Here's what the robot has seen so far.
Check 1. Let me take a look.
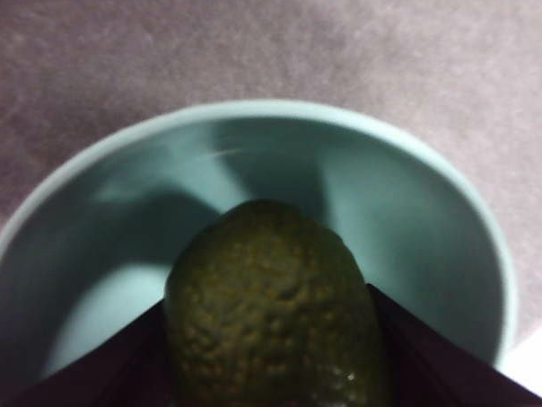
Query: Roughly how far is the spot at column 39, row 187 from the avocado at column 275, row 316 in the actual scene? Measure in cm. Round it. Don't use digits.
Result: nine centimetres
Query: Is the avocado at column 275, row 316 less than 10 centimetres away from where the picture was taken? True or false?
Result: true
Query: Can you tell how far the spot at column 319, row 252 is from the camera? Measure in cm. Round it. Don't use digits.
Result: ten centimetres
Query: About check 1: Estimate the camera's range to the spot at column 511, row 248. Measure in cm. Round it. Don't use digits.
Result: sixteen centimetres
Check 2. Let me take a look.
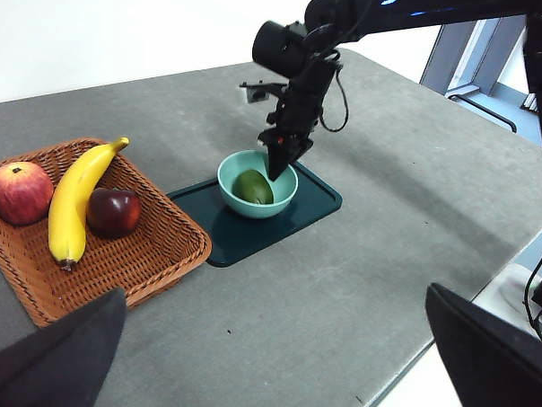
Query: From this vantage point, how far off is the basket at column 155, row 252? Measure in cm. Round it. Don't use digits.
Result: fifty-four centimetres
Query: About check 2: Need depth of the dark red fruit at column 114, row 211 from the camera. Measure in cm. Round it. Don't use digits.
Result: fifty-one centimetres
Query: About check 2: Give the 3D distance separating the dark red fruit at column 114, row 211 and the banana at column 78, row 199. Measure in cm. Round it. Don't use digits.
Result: six centimetres
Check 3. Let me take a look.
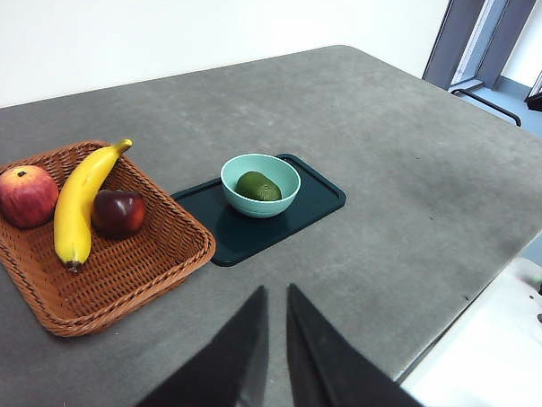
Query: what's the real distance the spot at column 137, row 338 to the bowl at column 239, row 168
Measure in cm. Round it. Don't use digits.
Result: thirty centimetres
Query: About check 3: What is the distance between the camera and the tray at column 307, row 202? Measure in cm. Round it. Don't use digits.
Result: sixty-seven centimetres
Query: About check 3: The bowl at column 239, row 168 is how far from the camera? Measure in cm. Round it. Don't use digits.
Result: sixty-five centimetres
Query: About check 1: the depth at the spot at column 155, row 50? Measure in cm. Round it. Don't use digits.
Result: twelve centimetres
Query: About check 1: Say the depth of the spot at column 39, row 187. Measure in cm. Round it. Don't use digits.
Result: thirteen centimetres
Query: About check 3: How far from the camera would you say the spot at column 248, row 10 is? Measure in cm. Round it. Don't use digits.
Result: one hundred centimetres
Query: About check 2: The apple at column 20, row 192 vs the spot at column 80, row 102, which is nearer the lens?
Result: the apple at column 20, row 192
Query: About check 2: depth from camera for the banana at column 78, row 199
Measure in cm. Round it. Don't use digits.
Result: fifty-three centimetres
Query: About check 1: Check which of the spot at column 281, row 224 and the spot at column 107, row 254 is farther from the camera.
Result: the spot at column 107, row 254
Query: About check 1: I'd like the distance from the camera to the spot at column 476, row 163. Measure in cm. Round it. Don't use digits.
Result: fifteen centimetres
